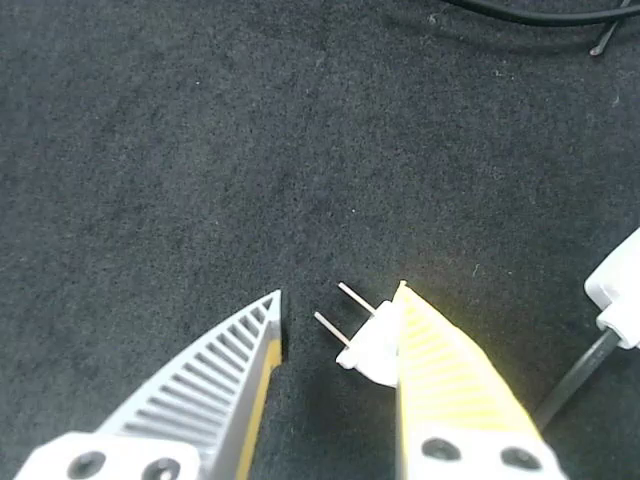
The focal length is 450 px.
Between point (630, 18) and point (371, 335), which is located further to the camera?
point (630, 18)

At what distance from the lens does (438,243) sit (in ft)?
0.50

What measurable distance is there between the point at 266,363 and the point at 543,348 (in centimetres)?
9.2

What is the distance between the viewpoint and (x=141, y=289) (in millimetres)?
148

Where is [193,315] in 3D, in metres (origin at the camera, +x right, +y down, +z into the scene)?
(-0.037, 0.026, 0.146)

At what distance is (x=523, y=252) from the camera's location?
152 mm

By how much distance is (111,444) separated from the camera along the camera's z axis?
7.2 cm

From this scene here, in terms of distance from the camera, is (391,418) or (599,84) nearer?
(391,418)

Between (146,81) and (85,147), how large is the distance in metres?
0.03

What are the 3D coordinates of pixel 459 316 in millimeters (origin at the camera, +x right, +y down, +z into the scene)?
(48, 26, 146)

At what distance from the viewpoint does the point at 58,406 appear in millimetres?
140

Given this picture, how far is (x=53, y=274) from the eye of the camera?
0.15 m

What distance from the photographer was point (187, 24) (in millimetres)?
173

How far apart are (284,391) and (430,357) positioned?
2.23 inches

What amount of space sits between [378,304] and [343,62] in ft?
0.29

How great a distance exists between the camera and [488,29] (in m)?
0.17

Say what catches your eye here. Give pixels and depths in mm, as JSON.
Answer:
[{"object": "small white two-prong plug", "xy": [367, 344], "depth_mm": 138}]

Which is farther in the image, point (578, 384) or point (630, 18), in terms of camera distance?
point (630, 18)
